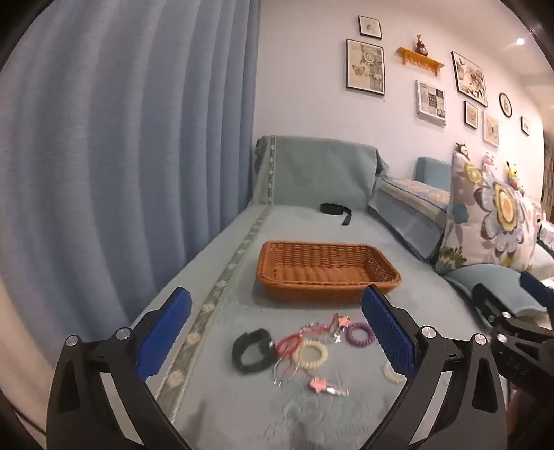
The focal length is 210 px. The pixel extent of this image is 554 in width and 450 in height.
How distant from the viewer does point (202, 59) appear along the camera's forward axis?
0.515 metres

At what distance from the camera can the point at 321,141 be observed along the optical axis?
1.275 meters

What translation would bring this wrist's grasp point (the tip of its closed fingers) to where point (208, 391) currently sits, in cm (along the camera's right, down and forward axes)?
(-9.6, 19.4, 9.2)

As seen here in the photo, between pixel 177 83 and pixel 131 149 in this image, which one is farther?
pixel 177 83

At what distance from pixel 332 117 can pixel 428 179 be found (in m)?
0.840

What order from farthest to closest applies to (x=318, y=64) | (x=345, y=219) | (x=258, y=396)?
(x=318, y=64) > (x=345, y=219) > (x=258, y=396)

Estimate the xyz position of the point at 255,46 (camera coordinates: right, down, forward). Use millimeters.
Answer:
(-144, -1198, 1013)

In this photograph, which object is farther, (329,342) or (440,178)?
(440,178)

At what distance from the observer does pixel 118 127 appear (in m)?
0.312

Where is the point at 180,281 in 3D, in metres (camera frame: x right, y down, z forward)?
(-0.245, 0.135, 0.489)

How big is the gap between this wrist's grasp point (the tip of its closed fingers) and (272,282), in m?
0.264

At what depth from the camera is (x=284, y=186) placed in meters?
1.319

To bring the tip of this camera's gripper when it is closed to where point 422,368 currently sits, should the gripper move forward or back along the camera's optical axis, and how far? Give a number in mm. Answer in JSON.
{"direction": "back", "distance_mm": 86}

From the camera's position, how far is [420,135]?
1.272m

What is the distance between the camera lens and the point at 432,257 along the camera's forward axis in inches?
23.42

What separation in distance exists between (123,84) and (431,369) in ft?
1.837

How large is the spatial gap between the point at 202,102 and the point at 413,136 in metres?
1.505

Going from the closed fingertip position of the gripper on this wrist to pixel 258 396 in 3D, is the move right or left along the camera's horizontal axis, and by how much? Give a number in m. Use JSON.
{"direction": "left", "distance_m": 0.025}

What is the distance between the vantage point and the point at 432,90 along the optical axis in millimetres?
1096

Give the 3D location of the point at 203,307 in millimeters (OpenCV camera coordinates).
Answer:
(-151, 162, 397)

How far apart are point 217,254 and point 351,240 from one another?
487 millimetres

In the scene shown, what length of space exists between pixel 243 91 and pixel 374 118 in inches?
37.04

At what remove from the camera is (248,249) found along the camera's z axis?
2.189ft

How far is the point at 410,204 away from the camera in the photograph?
0.823 metres

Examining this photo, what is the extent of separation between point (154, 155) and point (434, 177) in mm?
1693

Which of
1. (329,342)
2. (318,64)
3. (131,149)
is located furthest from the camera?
(318,64)

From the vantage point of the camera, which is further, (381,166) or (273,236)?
(381,166)
